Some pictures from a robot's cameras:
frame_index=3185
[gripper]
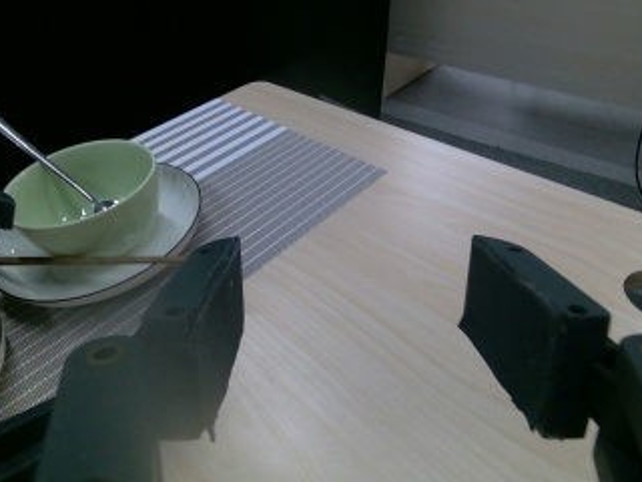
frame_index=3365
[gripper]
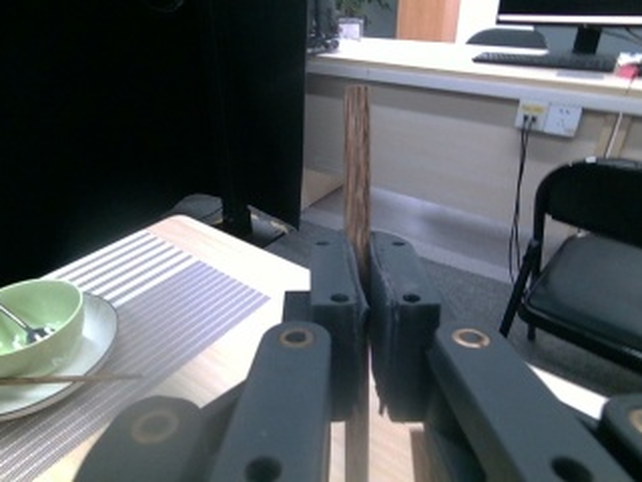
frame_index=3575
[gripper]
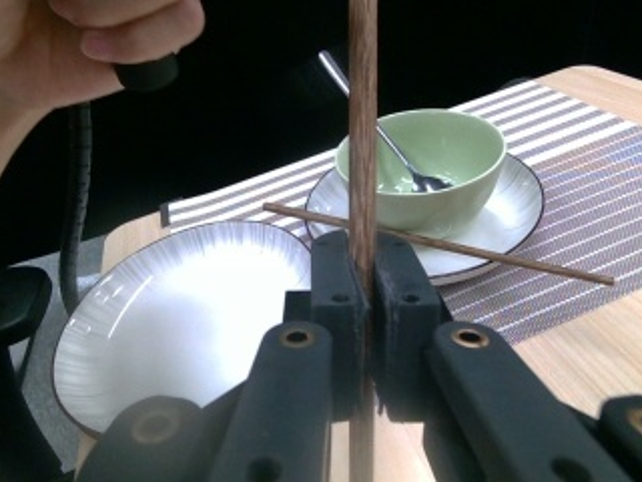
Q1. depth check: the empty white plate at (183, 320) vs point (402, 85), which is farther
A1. point (402, 85)

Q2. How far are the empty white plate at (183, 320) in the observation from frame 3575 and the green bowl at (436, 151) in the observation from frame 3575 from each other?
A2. 24.1 centimetres

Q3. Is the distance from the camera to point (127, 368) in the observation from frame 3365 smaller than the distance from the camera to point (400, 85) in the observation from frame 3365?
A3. yes

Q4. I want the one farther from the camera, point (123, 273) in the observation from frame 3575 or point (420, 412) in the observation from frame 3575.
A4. point (123, 273) in the observation from frame 3575

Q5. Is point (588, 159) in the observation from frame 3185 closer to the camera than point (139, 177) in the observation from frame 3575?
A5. no

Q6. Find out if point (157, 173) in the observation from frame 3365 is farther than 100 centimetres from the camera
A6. yes

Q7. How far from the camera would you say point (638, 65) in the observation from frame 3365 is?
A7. 127.4 centimetres

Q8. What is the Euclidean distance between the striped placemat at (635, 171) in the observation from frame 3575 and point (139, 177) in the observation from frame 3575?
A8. 87.7 centimetres

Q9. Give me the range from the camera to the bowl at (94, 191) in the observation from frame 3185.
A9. 40.1 centimetres

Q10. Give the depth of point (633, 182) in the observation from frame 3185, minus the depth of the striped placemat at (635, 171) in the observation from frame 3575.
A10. 102.8 centimetres

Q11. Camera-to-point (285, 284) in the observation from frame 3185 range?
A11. 34.5 centimetres

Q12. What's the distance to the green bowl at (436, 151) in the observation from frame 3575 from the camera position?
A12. 36.1 centimetres

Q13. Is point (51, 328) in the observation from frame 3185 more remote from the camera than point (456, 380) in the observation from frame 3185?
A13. yes

